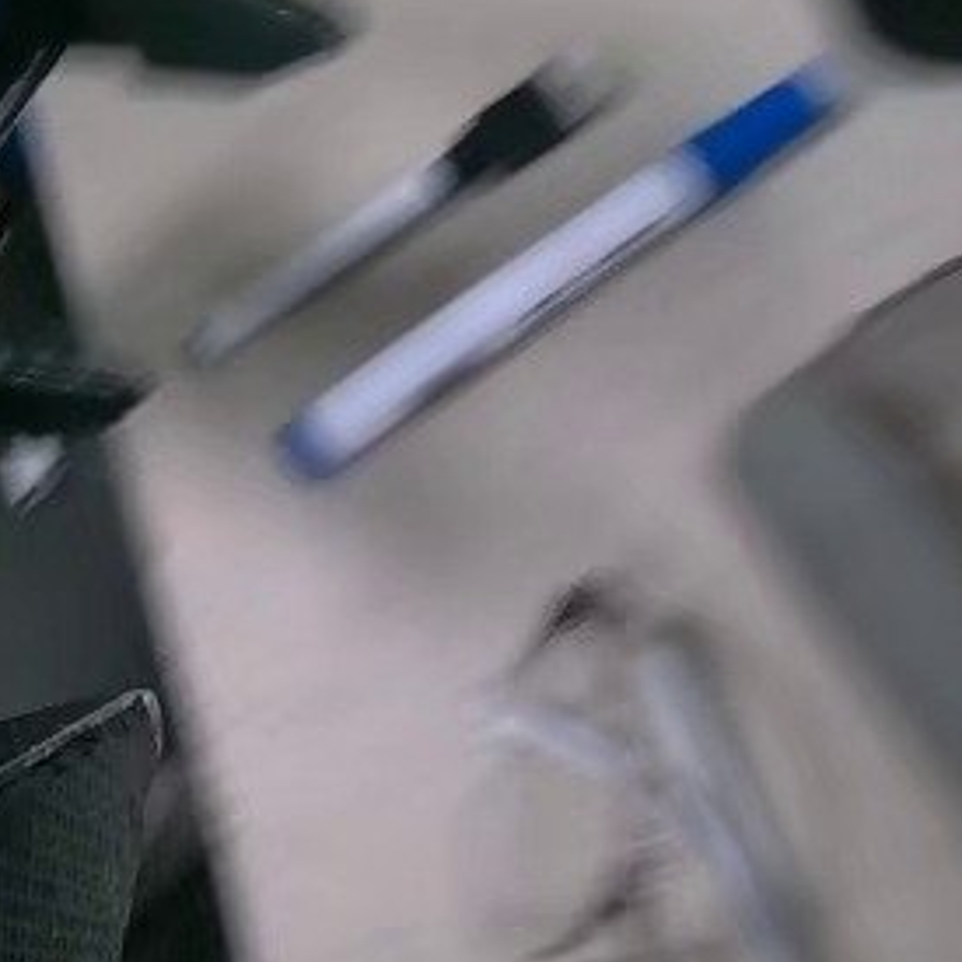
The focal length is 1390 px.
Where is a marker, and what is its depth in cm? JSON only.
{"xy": [680, 183], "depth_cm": 27.2}
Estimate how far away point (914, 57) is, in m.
0.270
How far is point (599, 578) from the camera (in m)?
0.241
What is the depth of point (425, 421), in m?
0.288
